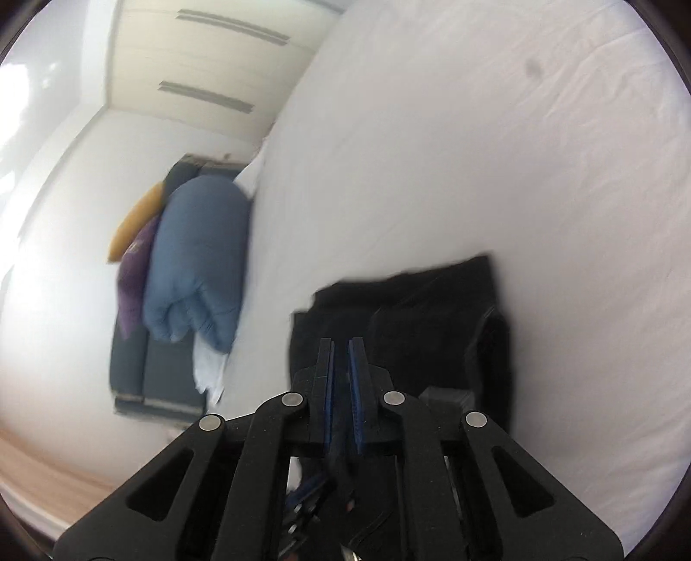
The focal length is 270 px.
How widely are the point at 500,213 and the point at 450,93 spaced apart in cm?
16.1

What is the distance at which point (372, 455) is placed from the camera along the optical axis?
2.65 inches

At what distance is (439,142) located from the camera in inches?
8.88

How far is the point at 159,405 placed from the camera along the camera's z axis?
145.5cm

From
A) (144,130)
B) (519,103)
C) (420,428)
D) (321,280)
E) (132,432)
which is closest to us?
(420,428)

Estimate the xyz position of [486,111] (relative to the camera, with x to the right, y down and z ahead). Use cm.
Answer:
(12.8, -15.1, 17.3)

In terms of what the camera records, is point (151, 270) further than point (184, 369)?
No

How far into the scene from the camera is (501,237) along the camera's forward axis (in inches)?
6.20

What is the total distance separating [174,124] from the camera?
2263 millimetres

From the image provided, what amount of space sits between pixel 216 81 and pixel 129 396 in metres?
2.968

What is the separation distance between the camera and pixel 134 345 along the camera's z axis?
4.623ft

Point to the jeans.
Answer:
(432, 311)

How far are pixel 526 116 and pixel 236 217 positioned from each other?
1.203m

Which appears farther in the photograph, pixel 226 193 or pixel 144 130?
pixel 144 130

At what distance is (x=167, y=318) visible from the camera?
1.048 m

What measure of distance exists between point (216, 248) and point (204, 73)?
234.7cm

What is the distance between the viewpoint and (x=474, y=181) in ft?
0.602

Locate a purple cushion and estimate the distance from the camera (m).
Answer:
[133,268], 0.901 m

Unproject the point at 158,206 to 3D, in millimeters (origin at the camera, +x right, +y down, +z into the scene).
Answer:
(-925, -391, 1093)
